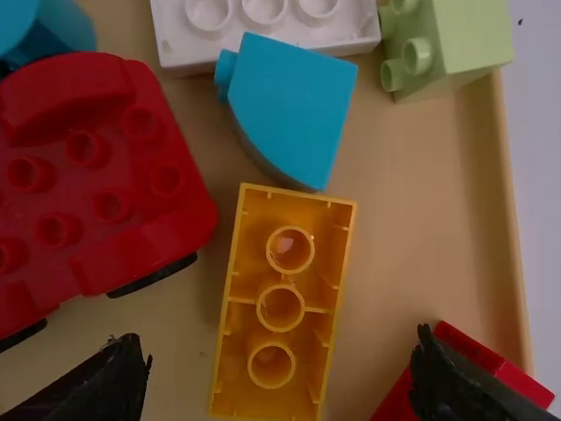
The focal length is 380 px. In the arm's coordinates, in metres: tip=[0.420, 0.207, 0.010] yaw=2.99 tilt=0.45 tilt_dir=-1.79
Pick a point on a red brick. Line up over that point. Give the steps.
Red brick: pixel (391, 408)
Spot straight below the gripper: (275, 343)
Gap right in the picture ≈ 0.040 m
Gap up in the picture ≈ -0.030 m
Picture right, in the arm's axes = (cos(yaw), sin(yaw)) = (cos(2.99), sin(2.99)) = (-0.989, 0.151)
Picture up, in the arm's axes = (-sin(yaw), cos(yaw)) = (-0.151, -0.989)
Move = gap right × picture right + gap up × picture up = 0.040 × (-0.989, 0.151) + (-0.030) × (-0.151, -0.989) = (-0.035, 0.036) m
Target = tip + move = (0.420, 0.207) + (-0.035, 0.036) = (0.385, 0.243) m
Distance to move = √((-0.035)² + 0.036²) = 0.050 m
Lined up before the move (within 0.02 m)? 0.050 ≥ 0.02, so no
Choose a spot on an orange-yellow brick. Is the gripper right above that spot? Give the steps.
Orange-yellow brick: pixel (280, 308)
Spot straight below the gripper: (275, 343)
Gap right in the picture ≈ 0.002 m
Gap up in the picture ≈ 0.009 m
Picture right, in the arm's axes = (cos(yaw), sin(yaw)) = (cos(2.99), sin(2.99)) = (-0.989, 0.151)
Picture up, in the arm's axes = (-sin(yaw), cos(yaw)) = (-0.151, -0.989)
Move = gap right × picture right + gap up × picture up = 0.002 × (-0.989, 0.151) + 0.009 × (-0.151, -0.989) = (-0.003, -0.009) m
Target = tip + move = (0.420, 0.207) + (-0.003, -0.009) = (0.417, 0.198) m
Distance to move = √((-0.003)² + (-0.009)²) = 0.009 m
Lined up (within 0.02 m)? 0.009 < 0.02, so yes
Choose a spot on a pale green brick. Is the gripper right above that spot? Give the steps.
Pale green brick: pixel (458, 35)
Spot straight below the gripper: (275, 343)
Gap right in the picture ≈ 0.048 m
Gap up in the picture ≈ 0.082 m
Picture right, in the arm's axes = (cos(yaw), sin(yaw)) = (cos(2.99), sin(2.99)) = (-0.989, 0.151)
Picture up, in the arm's axes = (-sin(yaw), cos(yaw)) = (-0.151, -0.989)
Move = gap right × picture right + gap up × picture up = 0.048 × (-0.989, 0.151) + 0.082 × (-0.151, -0.989) = (-0.060, -0.074) m
Target = tip + move = (0.420, 0.207) + (-0.060, -0.074) = (0.360, 0.133) m
Distance to move = √((-0.060)² + (-0.074)²) = 0.095 m
Lined up (within 0.02 m)? 0.095 ≥ 0.02, so no
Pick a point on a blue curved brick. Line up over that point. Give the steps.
Blue curved brick: pixel (295, 105)
Spot straight below the gripper: (275, 343)
Gap right in the picture ≈ 0.005 m
Gap up in the picture ≈ 0.064 m
Picture right, in the arm's axes = (cos(yaw), sin(yaw)) = (cos(2.99), sin(2.99)) = (-0.989, 0.151)
Picture up, in the arm's axes = (-sin(yaw), cos(yaw)) = (-0.151, -0.989)
Move = gap right × picture right + gap up × picture up = 0.005 × (-0.989, 0.151) + 0.064 × (-0.151, -0.989) = (-0.015, -0.063) m
Target = tip + move = (0.420, 0.207) + (-0.015, -0.063) = (0.405, 0.144) m
Distance to move = √((-0.015)² + (-0.063)²) = 0.065 m
Lined up before the move (within 0.02 m)? 0.065 ≥ 0.02, so no
